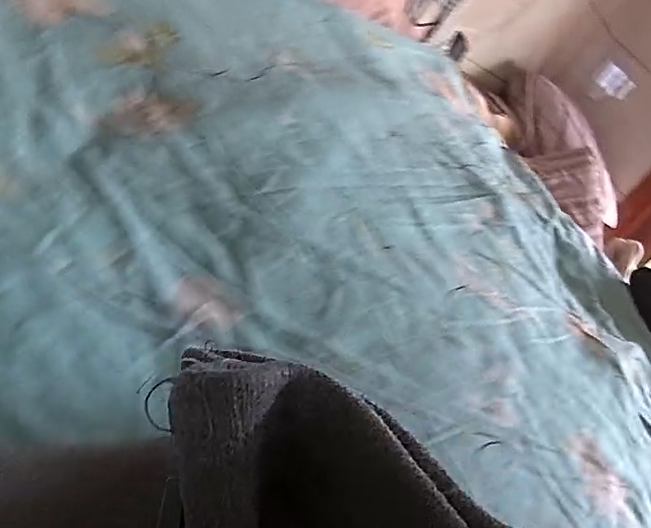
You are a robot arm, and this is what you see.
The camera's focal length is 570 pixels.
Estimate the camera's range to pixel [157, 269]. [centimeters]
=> Around 25.3 centimeters.
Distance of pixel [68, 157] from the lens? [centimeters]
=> 27.3 centimeters from the camera.
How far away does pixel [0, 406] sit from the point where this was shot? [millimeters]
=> I'd estimate 167 millimeters.
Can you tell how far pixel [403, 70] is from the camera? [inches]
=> Its depth is about 29.4 inches.
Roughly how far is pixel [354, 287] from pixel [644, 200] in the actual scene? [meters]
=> Straight line: 1.924 meters.
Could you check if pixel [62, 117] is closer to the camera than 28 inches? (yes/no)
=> Yes
